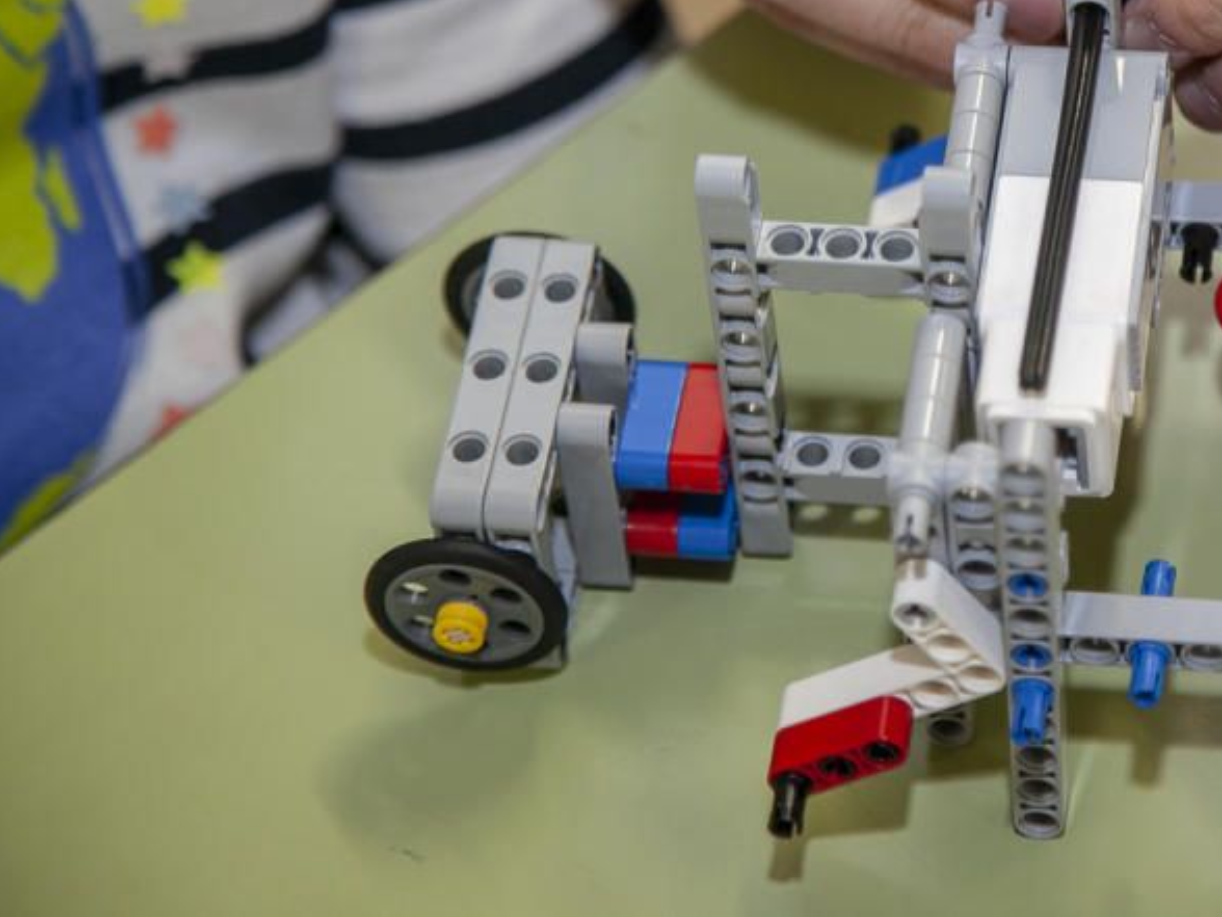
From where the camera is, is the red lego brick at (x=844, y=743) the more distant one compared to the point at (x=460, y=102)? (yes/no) No
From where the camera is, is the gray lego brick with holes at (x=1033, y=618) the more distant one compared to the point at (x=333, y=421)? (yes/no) No
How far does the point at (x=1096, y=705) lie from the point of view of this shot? I'd estimate 51.4 cm.
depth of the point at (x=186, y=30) It's roughly 58.9 cm from the lens.
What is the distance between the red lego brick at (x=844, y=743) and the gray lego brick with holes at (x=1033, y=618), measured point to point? The distance is about 3.4 cm.
